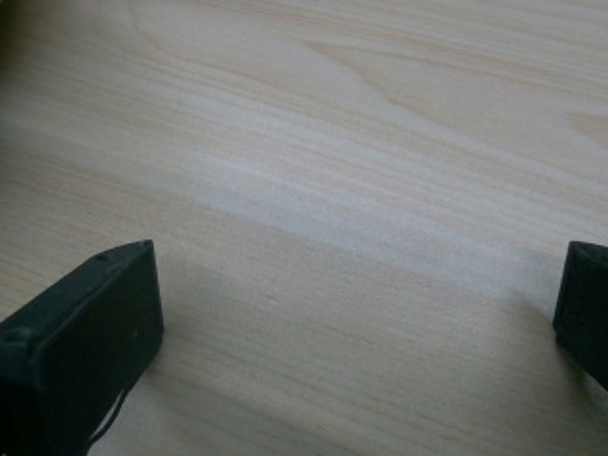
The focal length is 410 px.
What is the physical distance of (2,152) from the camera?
0.420 feet

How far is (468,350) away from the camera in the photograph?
0.315 feet

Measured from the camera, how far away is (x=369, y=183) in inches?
4.65

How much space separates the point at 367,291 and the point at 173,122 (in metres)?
0.080

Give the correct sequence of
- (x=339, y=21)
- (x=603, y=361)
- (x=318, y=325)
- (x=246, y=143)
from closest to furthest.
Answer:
(x=603, y=361) < (x=318, y=325) < (x=246, y=143) < (x=339, y=21)

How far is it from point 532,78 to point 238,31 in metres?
0.103

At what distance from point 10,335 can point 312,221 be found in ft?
0.240

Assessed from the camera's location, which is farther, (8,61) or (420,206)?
(8,61)

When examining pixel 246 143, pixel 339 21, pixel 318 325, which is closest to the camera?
pixel 318 325

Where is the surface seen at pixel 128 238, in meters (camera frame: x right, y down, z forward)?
(-0.048, 0.003, 0.114)

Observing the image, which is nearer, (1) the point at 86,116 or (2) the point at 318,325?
(2) the point at 318,325

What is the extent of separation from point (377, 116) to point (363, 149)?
13 millimetres

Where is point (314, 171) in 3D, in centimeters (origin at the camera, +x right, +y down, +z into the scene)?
(0.3, -1.6, 12.1)

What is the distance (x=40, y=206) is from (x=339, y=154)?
87 millimetres

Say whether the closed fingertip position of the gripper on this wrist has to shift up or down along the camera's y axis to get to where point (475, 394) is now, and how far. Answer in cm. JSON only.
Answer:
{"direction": "down", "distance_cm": 2.9}

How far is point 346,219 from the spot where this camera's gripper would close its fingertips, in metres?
0.011

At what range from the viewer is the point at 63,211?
0.387 ft

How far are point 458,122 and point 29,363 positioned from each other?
4.77 inches

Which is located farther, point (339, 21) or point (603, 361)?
point (339, 21)

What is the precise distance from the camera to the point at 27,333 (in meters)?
0.055

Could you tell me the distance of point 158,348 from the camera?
91mm

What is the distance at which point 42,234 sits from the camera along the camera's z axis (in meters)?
0.115

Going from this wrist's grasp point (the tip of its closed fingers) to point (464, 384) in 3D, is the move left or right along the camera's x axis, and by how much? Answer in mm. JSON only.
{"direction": "right", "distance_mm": 23}

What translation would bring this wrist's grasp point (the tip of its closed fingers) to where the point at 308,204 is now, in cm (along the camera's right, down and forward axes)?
(-1.2, -1.5, 0.4)

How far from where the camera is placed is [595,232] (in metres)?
0.108

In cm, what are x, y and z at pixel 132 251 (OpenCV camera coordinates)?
(-3.2, 0.4, 7.8)

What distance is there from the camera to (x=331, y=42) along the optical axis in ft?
0.474
